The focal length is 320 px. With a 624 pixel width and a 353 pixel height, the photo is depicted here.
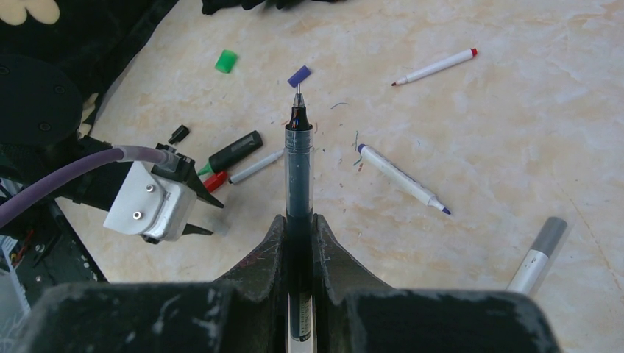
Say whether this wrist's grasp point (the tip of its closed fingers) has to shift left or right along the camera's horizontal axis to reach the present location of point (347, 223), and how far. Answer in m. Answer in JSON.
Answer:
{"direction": "right", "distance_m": 0.040}

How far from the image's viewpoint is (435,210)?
29.1 centimetres

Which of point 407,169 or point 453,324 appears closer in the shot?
point 453,324

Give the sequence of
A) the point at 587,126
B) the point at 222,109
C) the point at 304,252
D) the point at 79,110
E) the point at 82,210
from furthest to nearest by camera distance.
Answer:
the point at 82,210, the point at 222,109, the point at 587,126, the point at 79,110, the point at 304,252

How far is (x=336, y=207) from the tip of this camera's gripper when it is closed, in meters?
0.19

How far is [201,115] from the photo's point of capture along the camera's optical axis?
47.6 cm

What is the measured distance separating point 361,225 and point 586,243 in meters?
0.18

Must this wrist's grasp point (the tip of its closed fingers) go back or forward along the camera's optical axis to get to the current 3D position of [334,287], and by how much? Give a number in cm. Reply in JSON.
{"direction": "back", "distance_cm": 7.9}

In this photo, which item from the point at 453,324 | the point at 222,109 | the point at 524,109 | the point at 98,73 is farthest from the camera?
the point at 98,73

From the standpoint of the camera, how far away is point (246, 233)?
0.37 m

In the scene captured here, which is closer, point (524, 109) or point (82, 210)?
point (524, 109)

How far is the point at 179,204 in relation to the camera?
265 millimetres

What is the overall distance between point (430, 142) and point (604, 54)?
0.16 meters

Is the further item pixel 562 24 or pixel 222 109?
pixel 222 109

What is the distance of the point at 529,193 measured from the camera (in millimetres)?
264

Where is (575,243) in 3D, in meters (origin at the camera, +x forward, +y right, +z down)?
(0.240, 0.201, 0.050)

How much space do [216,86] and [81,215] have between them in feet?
1.03

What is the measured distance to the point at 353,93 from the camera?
37.3cm

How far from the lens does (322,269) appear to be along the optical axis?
8.5cm

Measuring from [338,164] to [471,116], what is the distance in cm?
13.9

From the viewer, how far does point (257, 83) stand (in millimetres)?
447

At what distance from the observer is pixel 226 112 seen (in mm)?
455

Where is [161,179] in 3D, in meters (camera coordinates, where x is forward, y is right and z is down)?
(0.259, -0.123, 0.000)

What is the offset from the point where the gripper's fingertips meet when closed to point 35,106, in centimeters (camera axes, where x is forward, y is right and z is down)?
(4.4, -16.6, -6.5)

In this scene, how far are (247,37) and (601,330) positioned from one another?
0.52m

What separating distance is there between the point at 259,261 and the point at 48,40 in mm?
652

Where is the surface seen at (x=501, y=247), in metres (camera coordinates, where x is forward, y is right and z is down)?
(0.260, 0.156, 0.057)
